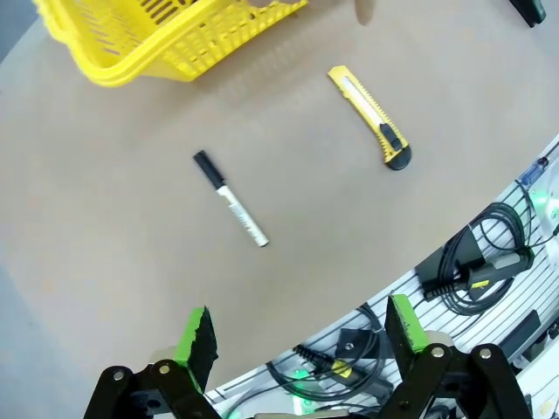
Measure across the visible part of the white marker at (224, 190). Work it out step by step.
Real size: about 13.7 cm
Edge pixels: (197, 153), (264, 246)
Size in the image = sqrt((264 - 197)^2 + (246 - 153)^2) = 115 px
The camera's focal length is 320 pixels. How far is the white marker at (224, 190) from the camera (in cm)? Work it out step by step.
Depth = focal length * real size / size in the image = 320 * 13.7 / 115 = 38.1 cm
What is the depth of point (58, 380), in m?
0.434
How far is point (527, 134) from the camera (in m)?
0.359
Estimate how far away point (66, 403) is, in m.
0.445
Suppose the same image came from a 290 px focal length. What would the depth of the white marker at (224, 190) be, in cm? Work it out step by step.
Depth = focal length * real size / size in the image = 290 * 13.7 / 115 = 34.5 cm
